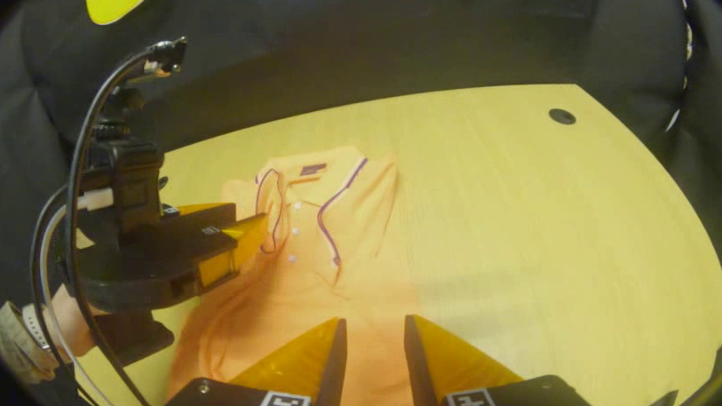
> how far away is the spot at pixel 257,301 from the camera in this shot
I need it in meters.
Approximately 0.289 m.
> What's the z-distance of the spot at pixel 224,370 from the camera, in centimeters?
Estimated at 22.9 cm.
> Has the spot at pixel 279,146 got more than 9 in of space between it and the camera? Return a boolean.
True
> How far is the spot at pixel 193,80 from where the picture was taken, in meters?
0.490 m.
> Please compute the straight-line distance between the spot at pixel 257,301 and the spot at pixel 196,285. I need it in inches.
I'd say 5.8 in.
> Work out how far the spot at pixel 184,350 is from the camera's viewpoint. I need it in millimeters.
The camera is 251 mm from the spot at pixel 184,350.
